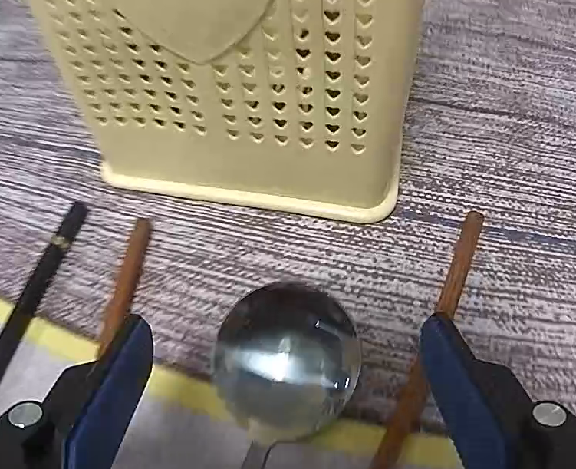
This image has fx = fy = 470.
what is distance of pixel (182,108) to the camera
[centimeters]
It's about 16.2 centimetres away.
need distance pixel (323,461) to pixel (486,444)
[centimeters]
About 6.9 centimetres.
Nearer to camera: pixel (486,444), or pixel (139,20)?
Closer: pixel (486,444)
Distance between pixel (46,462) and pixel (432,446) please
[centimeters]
11.2 centimetres or so.
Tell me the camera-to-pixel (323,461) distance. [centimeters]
13.4 centimetres, roughly.
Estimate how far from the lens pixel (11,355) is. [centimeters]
Roughly 15.8 centimetres from the viewpoint.
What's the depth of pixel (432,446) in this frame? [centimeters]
13.4 centimetres from the camera.
